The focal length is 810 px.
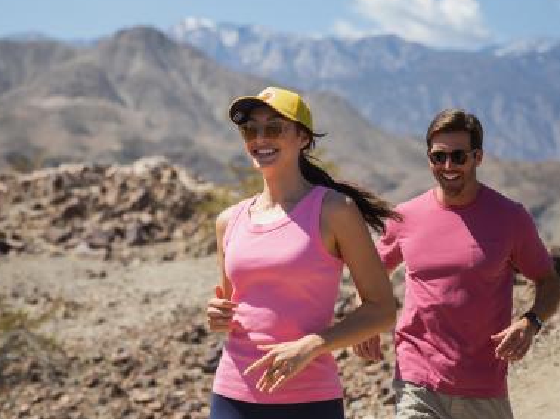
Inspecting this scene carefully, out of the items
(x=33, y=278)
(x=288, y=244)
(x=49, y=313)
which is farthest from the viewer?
(x=33, y=278)

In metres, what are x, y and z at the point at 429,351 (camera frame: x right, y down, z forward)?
(0.58, 0.55, 3.15)

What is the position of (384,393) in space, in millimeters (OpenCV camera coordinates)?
(830, 1452, 6445)

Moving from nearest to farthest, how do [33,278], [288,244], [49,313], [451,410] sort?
[288,244]
[451,410]
[49,313]
[33,278]

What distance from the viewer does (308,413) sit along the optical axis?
97.6 inches

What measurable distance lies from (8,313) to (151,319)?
1.59 meters

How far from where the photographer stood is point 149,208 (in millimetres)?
13911

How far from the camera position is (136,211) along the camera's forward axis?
13.9 metres

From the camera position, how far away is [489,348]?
10.2 ft

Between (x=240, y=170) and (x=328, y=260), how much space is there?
11.7 meters

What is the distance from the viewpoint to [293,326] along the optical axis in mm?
2505

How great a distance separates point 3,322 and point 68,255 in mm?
3703

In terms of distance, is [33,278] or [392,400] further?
[33,278]

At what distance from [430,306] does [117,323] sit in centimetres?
693

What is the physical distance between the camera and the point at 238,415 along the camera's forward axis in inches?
100.0

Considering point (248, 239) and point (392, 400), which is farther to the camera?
point (392, 400)

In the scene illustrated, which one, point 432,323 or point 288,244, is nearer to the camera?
point 288,244

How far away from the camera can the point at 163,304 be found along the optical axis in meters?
10.00

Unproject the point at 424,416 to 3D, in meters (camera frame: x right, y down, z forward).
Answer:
(0.56, 0.80, 3.15)

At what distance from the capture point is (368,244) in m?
2.50

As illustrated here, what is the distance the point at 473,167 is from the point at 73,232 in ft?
35.3

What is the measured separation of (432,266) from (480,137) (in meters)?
0.57

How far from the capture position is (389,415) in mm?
6022
